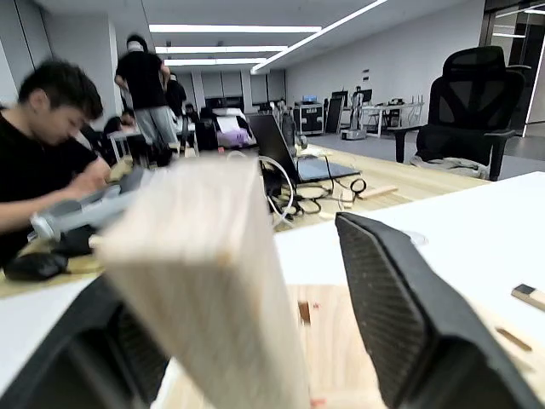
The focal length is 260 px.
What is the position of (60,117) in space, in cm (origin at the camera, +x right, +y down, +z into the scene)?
(-65.2, -28.9, 80.0)

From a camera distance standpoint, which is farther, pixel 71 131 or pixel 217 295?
pixel 71 131

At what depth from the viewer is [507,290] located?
0.352 m

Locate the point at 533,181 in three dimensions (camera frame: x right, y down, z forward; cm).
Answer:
(75.4, -8.3, 73.6)

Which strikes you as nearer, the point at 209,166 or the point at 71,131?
the point at 209,166

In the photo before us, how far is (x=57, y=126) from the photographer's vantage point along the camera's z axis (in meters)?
0.809

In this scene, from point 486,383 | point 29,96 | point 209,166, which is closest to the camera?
point 486,383

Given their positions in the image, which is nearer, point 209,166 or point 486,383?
point 486,383

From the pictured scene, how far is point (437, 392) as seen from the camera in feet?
0.171

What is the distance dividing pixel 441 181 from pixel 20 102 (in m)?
1.335

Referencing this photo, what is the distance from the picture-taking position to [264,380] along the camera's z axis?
70 mm

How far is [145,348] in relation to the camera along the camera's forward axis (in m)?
0.060

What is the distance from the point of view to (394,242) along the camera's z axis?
68 millimetres

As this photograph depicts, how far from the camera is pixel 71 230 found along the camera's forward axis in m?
0.552

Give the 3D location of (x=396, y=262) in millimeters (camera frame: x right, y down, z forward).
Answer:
(30, 12, 61)

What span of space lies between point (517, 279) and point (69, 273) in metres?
0.752

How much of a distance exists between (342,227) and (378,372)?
4.3cm

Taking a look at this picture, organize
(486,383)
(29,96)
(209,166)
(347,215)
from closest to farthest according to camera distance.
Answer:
(486,383) < (209,166) < (347,215) < (29,96)

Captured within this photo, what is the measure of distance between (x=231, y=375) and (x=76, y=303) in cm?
4.0

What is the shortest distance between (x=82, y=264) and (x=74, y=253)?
0.052 meters

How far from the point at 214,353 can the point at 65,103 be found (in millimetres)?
1019

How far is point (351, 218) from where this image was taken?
85 millimetres

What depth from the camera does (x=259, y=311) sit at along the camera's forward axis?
6.0cm
